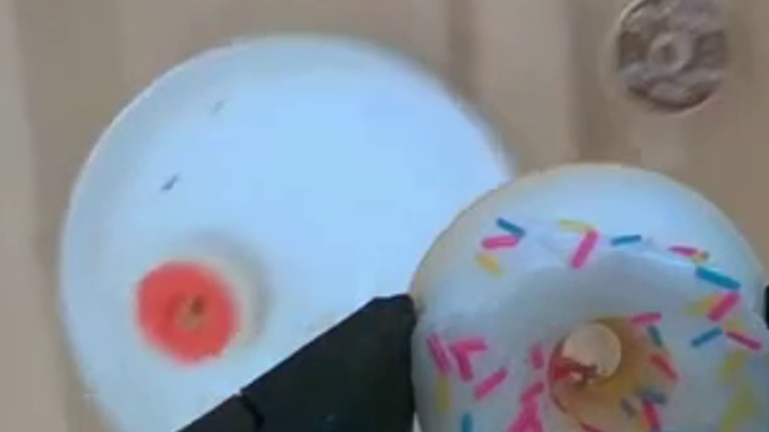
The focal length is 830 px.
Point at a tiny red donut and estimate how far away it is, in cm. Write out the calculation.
Location: (187, 308)
Edges: (136, 313), (238, 313)
Size in the image = 238 − 136 = 102 px
True size ≈ 4.1 cm
Distance = focal length × true size / size in the image = 830 × 4.1 / 102 = 33.4 cm
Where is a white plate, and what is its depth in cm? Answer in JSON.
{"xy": [249, 185], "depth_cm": 34.5}
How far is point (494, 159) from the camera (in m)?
0.321
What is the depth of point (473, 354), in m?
0.092
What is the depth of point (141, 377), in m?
0.343
